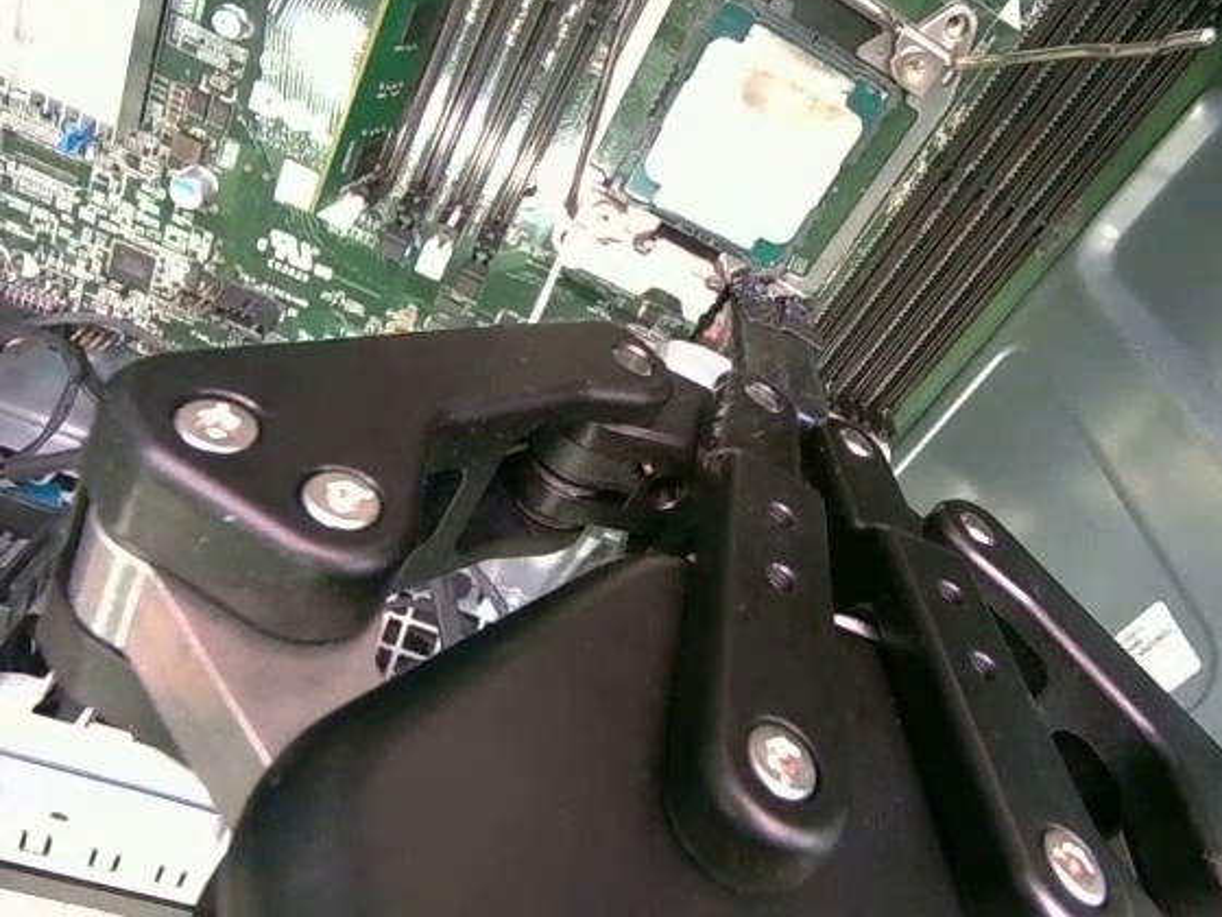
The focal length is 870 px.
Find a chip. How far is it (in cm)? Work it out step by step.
Position in the image: (753, 132)
Edge pixels: (699, 232), (808, 50)
Apparent span = sqrt((808 - 699)^2 + (232 - 50)^2) = 212 px
Physical span ≈ 5.1 cm
Depth = focal length * physical span / apparent span = 870 * 5.1 / 212 = 20.9 cm
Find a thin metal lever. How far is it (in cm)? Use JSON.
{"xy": [1081, 51], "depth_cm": 20.1}
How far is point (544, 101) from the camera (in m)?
0.209
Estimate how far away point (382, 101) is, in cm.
19.1
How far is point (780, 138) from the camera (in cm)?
20.9
